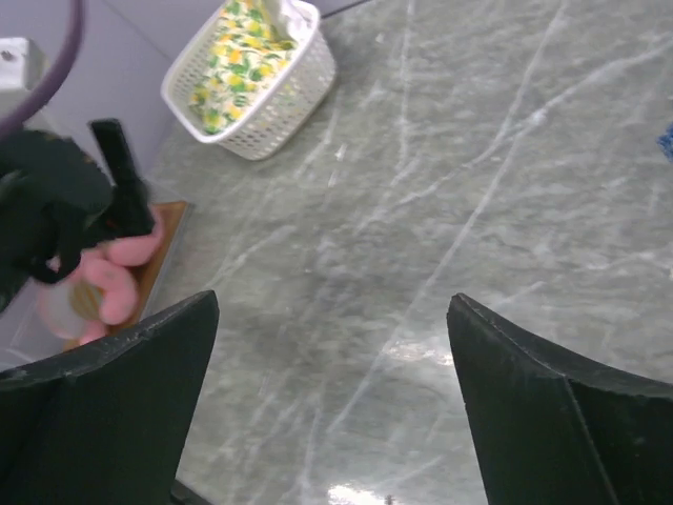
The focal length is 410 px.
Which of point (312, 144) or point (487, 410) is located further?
point (312, 144)

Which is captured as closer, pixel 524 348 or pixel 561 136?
pixel 524 348

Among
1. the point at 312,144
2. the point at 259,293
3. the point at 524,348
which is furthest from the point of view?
the point at 312,144

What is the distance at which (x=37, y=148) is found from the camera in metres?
0.210

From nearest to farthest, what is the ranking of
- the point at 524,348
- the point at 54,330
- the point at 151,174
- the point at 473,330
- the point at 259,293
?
the point at 524,348, the point at 473,330, the point at 259,293, the point at 54,330, the point at 151,174

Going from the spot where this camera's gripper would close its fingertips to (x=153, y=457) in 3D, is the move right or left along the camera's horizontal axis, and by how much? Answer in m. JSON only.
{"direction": "left", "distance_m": 0.042}

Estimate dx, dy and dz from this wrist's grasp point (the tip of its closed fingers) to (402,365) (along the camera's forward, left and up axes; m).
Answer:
(0.213, -0.056, -0.083)

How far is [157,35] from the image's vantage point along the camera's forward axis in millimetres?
855

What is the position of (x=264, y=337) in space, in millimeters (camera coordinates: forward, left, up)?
(467, 90, -98)

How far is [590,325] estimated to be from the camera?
0.969ft

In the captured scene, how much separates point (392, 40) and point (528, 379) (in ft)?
1.895

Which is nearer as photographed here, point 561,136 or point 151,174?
point 561,136

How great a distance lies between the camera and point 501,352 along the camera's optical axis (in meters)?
0.098

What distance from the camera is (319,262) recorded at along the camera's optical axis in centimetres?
46.9

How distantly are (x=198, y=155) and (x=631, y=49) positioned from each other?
2.105ft

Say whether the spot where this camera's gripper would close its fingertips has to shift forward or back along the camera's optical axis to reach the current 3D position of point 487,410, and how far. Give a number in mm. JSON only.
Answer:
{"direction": "back", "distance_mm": 42}

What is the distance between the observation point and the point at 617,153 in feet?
1.100

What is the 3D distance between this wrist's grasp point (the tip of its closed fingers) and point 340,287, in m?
0.288

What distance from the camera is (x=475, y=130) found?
16.74 inches

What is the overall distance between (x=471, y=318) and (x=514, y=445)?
0.127 feet

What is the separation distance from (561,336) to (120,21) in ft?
3.146

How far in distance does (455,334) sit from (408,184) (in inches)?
12.65

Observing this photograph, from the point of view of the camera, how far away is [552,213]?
1.132 feet

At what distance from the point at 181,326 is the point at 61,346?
747 millimetres

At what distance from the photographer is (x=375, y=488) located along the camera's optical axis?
1.085 feet

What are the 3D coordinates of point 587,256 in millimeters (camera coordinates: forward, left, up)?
(316, -187, -5)

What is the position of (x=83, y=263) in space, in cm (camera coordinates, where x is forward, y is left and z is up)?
(59.9, 38.1, -1.9)
